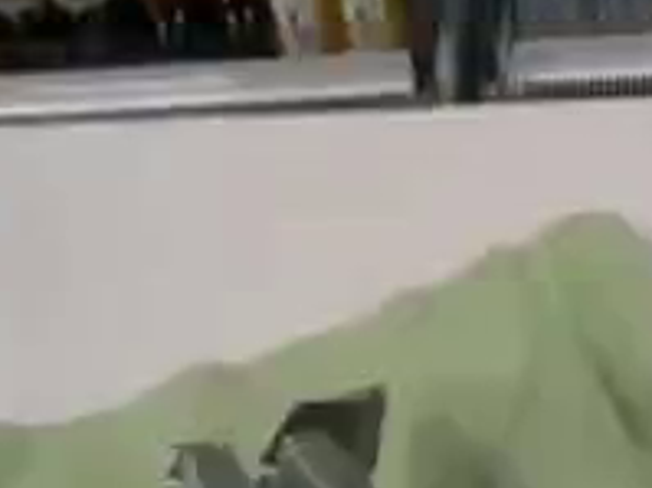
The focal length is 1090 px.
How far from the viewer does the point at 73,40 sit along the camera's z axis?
119.2cm

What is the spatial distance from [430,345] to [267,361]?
0.126ft

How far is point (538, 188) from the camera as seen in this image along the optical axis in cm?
29.0

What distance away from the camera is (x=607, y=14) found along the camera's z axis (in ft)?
3.390

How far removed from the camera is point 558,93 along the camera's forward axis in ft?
3.329

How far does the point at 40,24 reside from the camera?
3.892 feet

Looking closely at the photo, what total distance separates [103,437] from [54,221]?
0.279ft

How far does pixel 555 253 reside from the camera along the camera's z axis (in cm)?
26.2

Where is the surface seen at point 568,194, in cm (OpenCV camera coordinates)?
(6.5, -1.3, 28.5)

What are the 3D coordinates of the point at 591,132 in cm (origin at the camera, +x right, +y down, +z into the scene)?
(7.6, -3.2, 30.2)

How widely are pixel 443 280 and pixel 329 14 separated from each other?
87.0cm

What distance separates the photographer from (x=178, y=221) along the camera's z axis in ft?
1.018

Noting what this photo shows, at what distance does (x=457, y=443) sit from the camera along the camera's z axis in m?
0.233

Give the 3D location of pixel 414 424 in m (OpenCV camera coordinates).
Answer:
(0.020, 0.039, 0.239)

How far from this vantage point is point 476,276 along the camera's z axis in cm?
26.9
